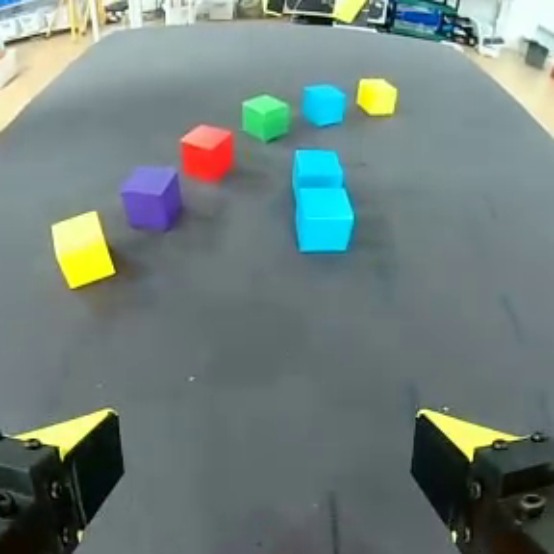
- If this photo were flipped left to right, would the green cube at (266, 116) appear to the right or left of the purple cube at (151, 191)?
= left
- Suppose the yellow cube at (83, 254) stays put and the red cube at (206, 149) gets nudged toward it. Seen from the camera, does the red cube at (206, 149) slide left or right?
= left
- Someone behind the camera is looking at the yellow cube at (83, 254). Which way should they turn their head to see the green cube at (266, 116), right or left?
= right
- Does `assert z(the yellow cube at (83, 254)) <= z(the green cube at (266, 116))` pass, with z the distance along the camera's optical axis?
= yes
